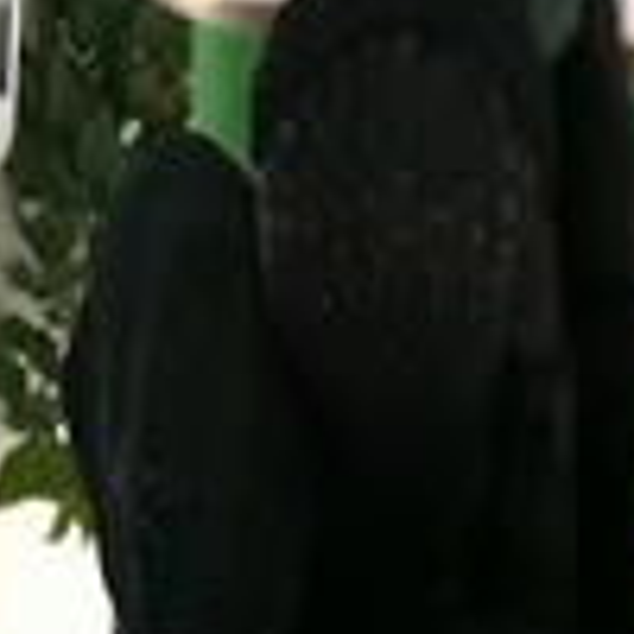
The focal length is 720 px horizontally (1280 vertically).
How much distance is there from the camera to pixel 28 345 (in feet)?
8.478

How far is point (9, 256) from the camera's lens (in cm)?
259.2

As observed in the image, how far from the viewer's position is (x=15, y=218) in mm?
2603

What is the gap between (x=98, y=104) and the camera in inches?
100.65

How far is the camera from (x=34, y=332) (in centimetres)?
259.1

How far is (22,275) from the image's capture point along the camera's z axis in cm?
260.8

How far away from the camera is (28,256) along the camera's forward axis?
260.9 cm
